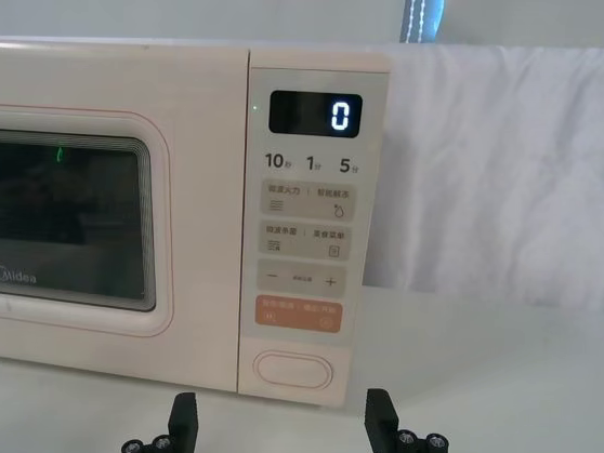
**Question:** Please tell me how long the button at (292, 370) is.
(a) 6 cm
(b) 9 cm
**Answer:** a

